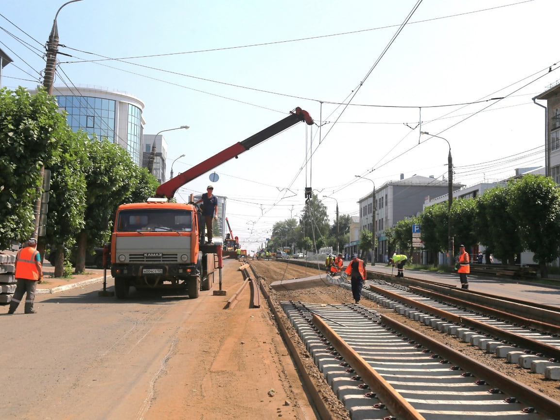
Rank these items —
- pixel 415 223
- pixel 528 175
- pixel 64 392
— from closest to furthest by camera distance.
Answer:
pixel 64 392 < pixel 528 175 < pixel 415 223

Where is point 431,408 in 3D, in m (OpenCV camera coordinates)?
(1.50, 1.96, 5.38)

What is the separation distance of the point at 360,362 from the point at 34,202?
41.7 feet

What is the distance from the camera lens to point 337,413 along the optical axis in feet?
17.0

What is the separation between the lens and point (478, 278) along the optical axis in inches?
1378

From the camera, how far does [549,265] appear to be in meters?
43.1

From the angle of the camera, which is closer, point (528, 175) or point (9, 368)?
point (9, 368)

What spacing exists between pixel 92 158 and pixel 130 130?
54.5 m

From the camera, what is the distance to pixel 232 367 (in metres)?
7.34

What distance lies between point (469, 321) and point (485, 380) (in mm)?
5108

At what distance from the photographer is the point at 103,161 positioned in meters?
24.1

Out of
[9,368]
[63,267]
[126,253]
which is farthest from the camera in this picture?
[63,267]

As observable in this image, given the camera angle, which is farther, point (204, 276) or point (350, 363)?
point (204, 276)

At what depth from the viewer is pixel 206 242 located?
61.6ft

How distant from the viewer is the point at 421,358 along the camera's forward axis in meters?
7.90

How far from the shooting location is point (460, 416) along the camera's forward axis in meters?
5.14

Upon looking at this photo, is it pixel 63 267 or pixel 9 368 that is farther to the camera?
pixel 63 267

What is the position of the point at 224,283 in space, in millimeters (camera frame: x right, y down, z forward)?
(-2692, 3572, 26550)

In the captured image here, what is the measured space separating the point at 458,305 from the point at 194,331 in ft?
28.0

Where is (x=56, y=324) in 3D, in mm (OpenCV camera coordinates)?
(-4523, 2319, 11039)

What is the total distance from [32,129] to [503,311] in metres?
13.7

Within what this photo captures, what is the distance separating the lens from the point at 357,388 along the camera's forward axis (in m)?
5.81

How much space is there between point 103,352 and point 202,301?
821 cm
